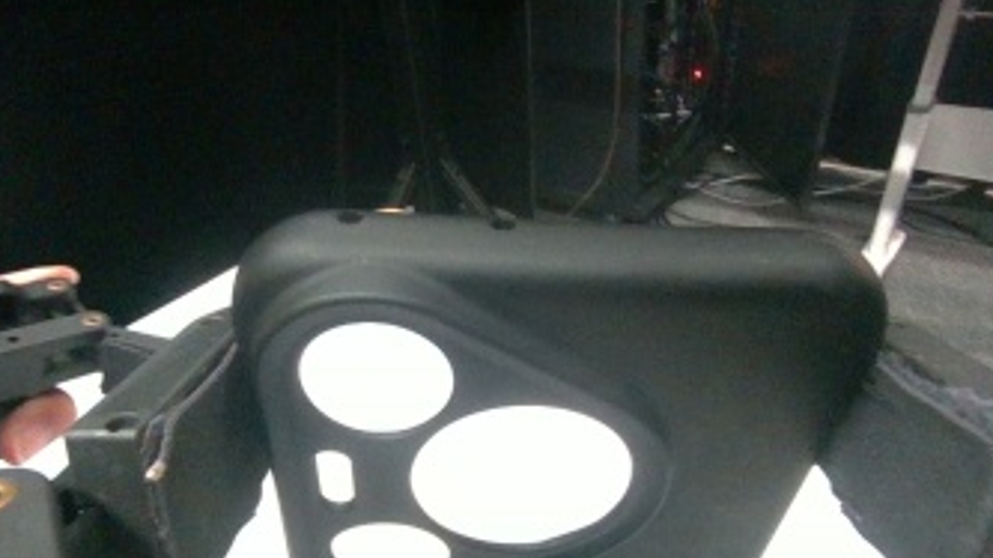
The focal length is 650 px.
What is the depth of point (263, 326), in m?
0.073
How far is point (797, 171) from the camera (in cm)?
160.4
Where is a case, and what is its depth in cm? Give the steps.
Position in the image: (559, 437)
Endpoints: (269, 435), (824, 435)
Span in pixels = 824 - 269 = 555 px
Physical span ≈ 7.0 cm
Distance from the camera = focal length · physical span / span in pixels = 650 · 7.0 / 555 = 8.2 cm
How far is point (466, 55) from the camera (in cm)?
149.1
